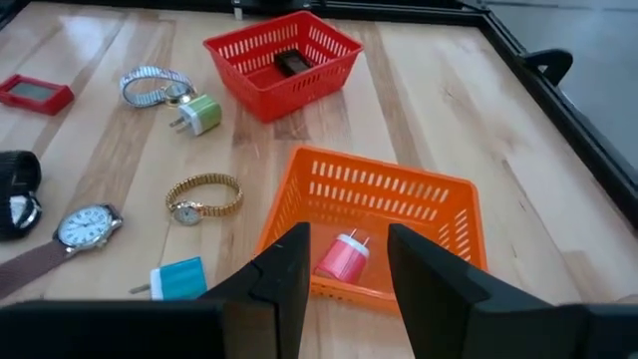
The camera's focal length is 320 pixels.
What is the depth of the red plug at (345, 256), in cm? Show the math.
Real span ≈ 2.8 cm
Edges: (331, 246), (363, 268)
Apparent span = sqrt((363 - 331)^2 + (268 - 246)^2) = 39 px
Distance = focal length * real span / apparent span = 320 * 2.8 / 39 = 23.0 cm
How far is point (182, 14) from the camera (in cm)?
50.8
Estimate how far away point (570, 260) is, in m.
0.29
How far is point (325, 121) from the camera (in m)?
0.38
